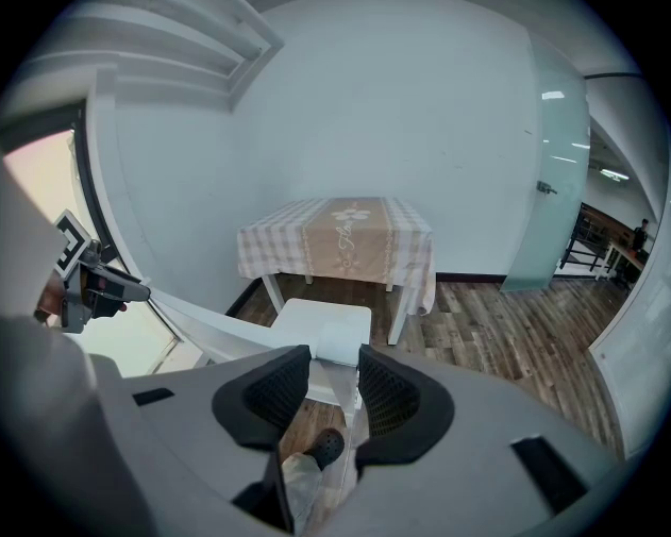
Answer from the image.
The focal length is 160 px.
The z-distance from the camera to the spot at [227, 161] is 923 mm.
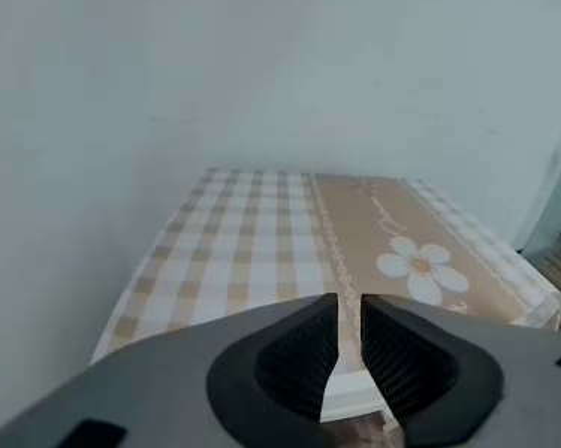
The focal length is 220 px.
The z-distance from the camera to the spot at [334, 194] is 587 mm.
